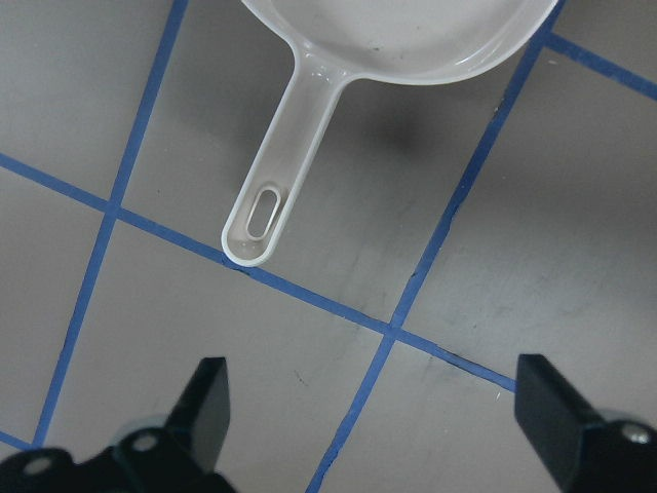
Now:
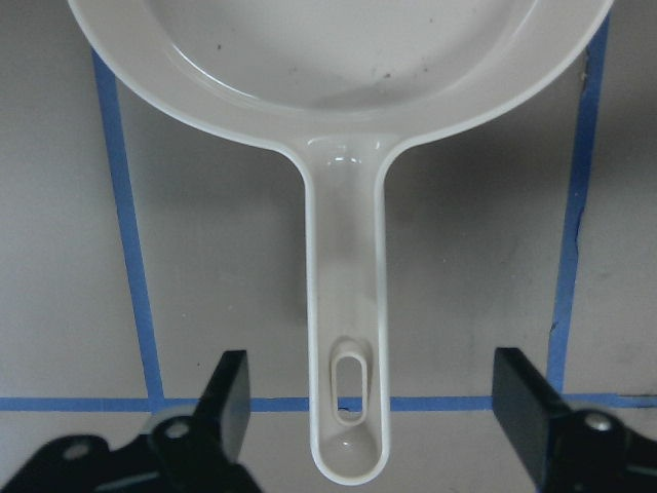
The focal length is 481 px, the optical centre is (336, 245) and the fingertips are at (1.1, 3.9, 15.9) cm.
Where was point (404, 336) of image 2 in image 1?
[310, 237]
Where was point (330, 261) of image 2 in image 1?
[285, 129]
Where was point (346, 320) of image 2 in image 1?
[279, 173]
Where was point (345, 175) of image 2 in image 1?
[319, 84]
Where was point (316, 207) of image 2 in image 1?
[293, 92]
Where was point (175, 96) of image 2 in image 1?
out of view
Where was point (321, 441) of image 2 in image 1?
[230, 236]
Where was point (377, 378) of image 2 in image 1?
[281, 213]
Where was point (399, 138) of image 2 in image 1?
[361, 73]
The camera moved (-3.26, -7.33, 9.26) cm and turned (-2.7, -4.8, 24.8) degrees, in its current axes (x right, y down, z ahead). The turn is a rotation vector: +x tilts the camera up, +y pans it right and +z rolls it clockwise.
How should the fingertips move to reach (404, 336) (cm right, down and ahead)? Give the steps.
Same point in image 1: (310, 237)
Lens distortion: small
Without the rotation = (310, 237) rotated by (2.7, 4.8, -24.8) degrees = (343, 218)
Parallax in y = 218 - 336 = -118 px
Pixels from centre = 218 - 245 = -27 px
Depth = (focal length * move down - pixels from centre * move ahead) / parallax = (481 * (-7.33) - (-27) * 9.26) / (-118) = (-3525.73 - (-250.02)) / (-118) = -3275.71 / (-118) = 27.8 cm
Right of the camera = (x - centre x) * depth / focal length = (404 - 336) * 27.8 / 481 = 3.9 cm
Down from the camera = (y - centre y) * depth / focal length = (336 - 245) * 27.8 / 481 = 5.3 cm
Offset = (right, down, depth) - fingertips = (3.9, 5.3, 27.8) - (1.1, 3.9, 15.9) = (2.8, 1.4, 11.9) cm
Is that point where the fingertips would close? no
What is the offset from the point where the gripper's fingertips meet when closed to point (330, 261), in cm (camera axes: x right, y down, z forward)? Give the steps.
Same point in image 1: (285, 129)
Lens distortion: small
Without the rotation = (285, 129) rotated by (2.7, 4.8, -24.8) degrees = (275, 130)
Parallax in y = 130 - 261 = -131 px
Pixels from centre = 130 - 245 = -115 px
Depth = (focal length * move down - pixels from centre * move ahead) / parallax = (481 * (-7.33) - (-115) * 9.26) / (-131) = (-3525.73 - (-1064.9)) / (-131) = -2460.83 / (-131) = 18.8 cm
Right of the camera = (x - centre x) * depth / focal length = (330 - 336) * 18.8 / 481 = -0.2 cm
Down from the camera = (y - centre y) * depth / focal length = (261 - 245) * 18.8 / 481 = 0.6 cm
Offset = (right, down, depth) - fingertips = (-0.2, 0.6, 18.8) - (1.1, 3.9, 15.9) = (-1.3, -3.3, 2.9) cm
Is that point where the fingertips would close? no
